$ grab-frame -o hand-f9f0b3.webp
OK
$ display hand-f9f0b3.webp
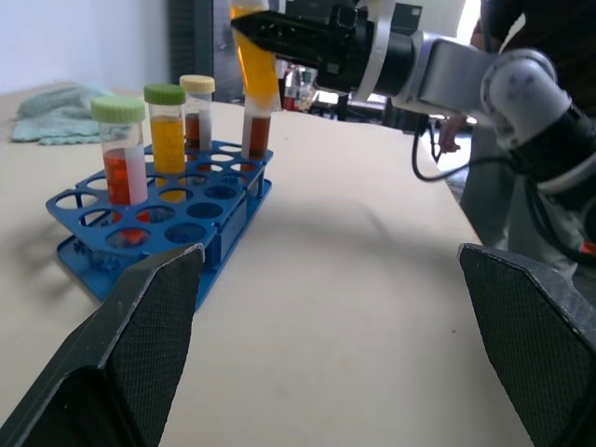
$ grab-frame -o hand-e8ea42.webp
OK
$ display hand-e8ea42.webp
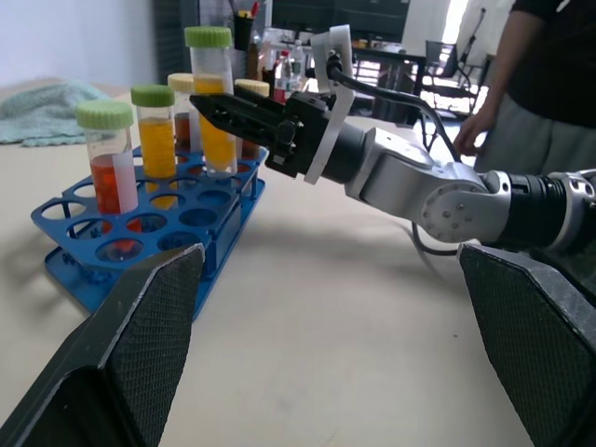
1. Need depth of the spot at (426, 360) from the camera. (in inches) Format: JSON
{"answer_in": 9}
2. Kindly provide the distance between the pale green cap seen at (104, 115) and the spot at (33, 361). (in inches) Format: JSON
{"answer_in": 6}
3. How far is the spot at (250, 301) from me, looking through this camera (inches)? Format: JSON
{"answer_in": 10}
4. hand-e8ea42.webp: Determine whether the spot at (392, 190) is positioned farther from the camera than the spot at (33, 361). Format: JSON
{"answer": true}
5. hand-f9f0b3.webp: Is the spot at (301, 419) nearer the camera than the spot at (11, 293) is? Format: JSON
{"answer": true}
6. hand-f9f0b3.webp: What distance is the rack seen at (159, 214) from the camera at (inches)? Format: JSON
{"answer_in": 11}
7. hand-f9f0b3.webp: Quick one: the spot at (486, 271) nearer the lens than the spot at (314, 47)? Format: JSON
{"answer": true}
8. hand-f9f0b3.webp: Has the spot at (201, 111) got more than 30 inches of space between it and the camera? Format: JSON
{"answer": false}
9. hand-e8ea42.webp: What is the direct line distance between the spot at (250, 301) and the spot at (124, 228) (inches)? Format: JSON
{"answer_in": 4}
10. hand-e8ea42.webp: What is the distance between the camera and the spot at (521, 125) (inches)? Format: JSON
{"answer_in": 39}
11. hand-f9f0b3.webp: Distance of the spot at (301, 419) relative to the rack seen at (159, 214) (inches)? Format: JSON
{"answer_in": 7}
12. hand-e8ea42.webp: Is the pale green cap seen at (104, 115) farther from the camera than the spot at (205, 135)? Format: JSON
{"answer": false}
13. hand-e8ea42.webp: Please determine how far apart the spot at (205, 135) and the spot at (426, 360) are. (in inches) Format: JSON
{"answer_in": 10}
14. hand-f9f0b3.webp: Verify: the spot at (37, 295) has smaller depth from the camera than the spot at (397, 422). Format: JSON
{"answer": false}
